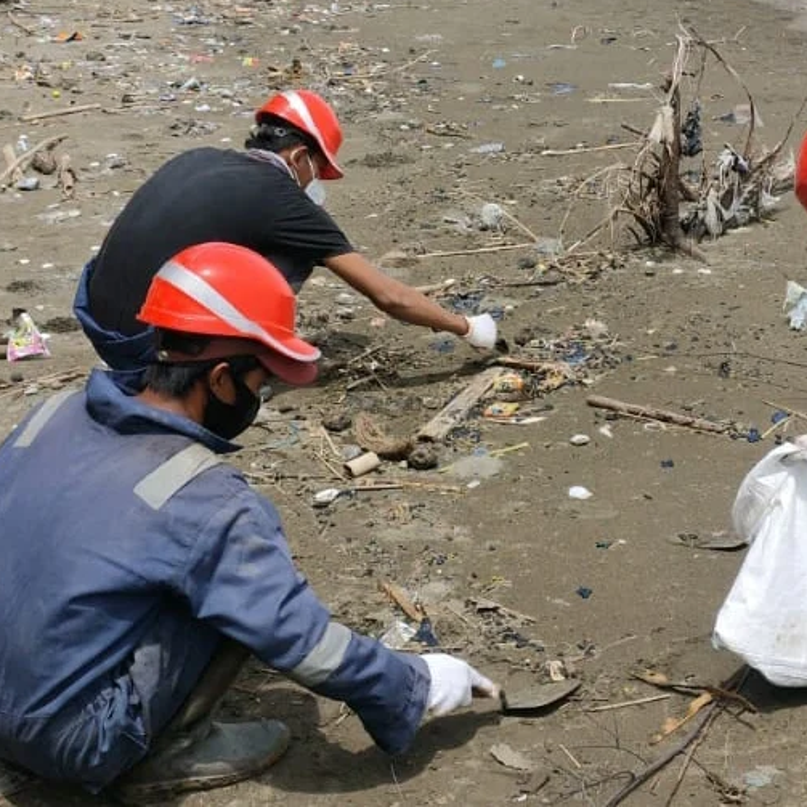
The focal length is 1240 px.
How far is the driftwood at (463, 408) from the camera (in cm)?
432.4
